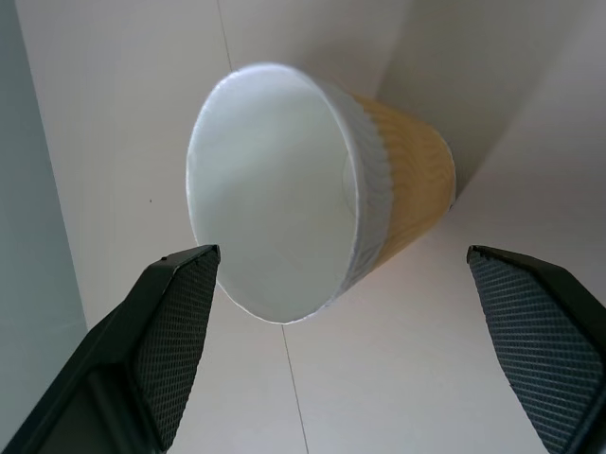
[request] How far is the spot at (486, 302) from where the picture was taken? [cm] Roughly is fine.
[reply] 10
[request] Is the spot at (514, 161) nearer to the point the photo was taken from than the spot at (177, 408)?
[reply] no
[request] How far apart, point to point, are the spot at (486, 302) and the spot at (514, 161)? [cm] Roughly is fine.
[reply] 8
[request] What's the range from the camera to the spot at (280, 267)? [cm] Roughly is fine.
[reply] 13
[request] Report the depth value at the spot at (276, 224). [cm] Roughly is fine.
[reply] 14
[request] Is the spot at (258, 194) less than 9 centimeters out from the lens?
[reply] no
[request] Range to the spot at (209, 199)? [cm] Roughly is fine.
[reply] 13
